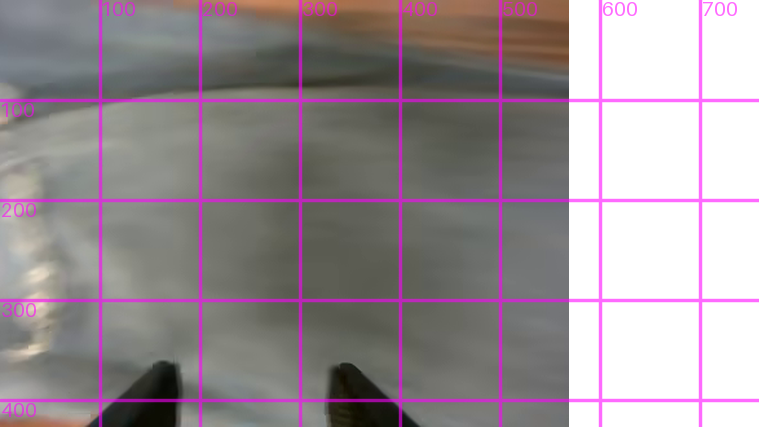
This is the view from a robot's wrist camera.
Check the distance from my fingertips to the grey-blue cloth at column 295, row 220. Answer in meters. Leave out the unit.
0.105
